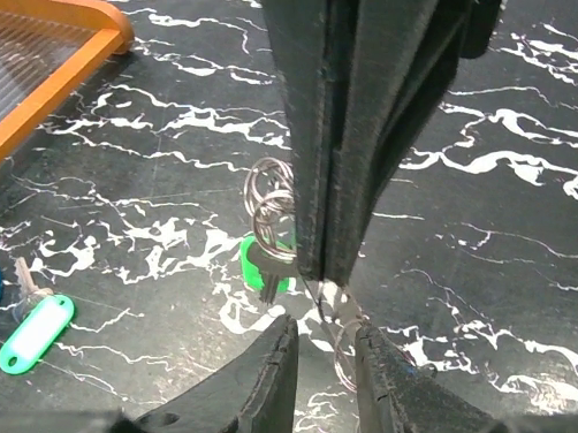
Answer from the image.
Prompt: How far is the green tag near (24, 348) from the end of the gripper fingers?
Response: ~8.0 in

